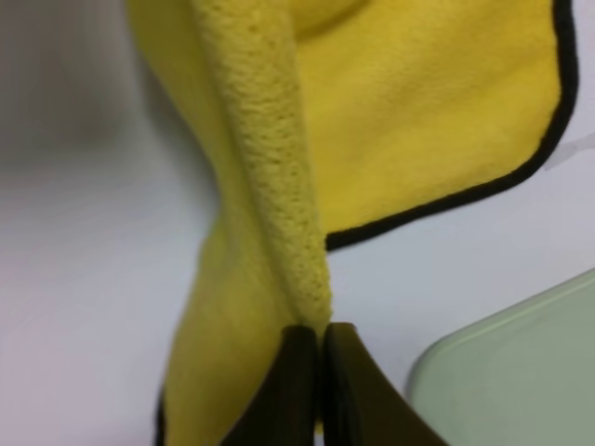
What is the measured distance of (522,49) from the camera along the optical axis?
23.7cm

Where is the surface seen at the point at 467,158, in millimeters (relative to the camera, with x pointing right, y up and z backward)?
(74, 28, -252)

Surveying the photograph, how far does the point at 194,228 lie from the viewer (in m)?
0.254

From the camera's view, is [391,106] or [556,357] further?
[556,357]

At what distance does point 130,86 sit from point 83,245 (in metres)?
0.073

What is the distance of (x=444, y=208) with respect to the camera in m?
0.260

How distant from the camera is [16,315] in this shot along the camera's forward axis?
25.6cm

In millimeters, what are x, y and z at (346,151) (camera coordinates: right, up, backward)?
(20, 30, -239)

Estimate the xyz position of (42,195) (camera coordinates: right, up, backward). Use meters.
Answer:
(-0.108, 0.011, -0.241)

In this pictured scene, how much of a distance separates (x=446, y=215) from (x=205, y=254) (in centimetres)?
11.3

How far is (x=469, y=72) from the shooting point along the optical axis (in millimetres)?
236

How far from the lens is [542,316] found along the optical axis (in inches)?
11.42

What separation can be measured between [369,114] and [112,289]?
0.138m

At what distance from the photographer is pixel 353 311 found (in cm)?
27.7

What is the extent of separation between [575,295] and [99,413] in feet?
0.796

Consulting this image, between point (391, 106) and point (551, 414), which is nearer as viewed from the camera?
point (391, 106)

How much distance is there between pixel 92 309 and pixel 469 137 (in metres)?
0.186

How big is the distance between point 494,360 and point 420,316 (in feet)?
0.161

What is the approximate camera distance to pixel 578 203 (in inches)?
10.75

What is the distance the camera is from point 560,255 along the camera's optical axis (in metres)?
0.281
